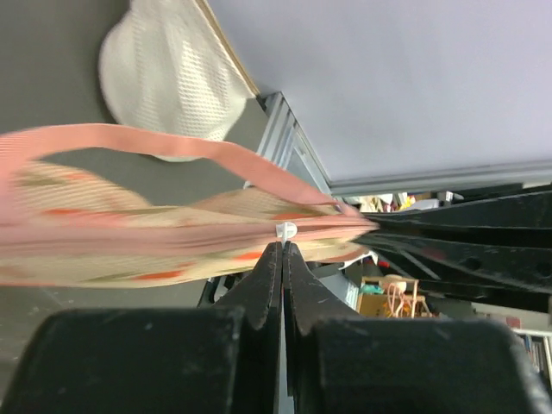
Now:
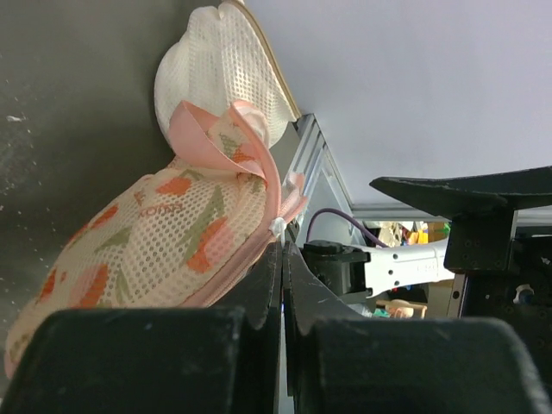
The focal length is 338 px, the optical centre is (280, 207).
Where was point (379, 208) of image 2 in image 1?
[359, 183]
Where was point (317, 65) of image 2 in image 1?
[279, 40]
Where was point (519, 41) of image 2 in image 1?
[476, 1]
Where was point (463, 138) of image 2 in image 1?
[431, 105]
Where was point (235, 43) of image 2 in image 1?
[182, 19]
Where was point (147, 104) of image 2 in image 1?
[96, 89]
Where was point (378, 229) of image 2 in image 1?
[358, 205]
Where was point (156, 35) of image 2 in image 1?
[99, 15]
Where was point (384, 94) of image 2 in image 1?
[349, 66]
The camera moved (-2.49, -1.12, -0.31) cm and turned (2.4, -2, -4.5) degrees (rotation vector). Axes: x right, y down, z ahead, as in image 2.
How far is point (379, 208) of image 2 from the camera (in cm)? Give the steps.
In image 1: (359, 183)
Lens distortion: small
Corrected for the turn = (359, 183) rotated by (-2.4, 2, 4.5) degrees = (372, 204)
Parallax in x = 372 − 379 = -7 px, too small to triangulate
Estimated depth ≈ 82.3 cm
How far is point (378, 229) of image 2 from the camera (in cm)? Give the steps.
In image 1: (358, 205)
Lens distortion: small
Corrected for the turn = (358, 205) rotated by (-2.4, 2, 4.5) degrees = (370, 226)
Parallax in x = 370 − 378 = -8 px, too small to triangulate
Estimated depth ≈ 92.5 cm
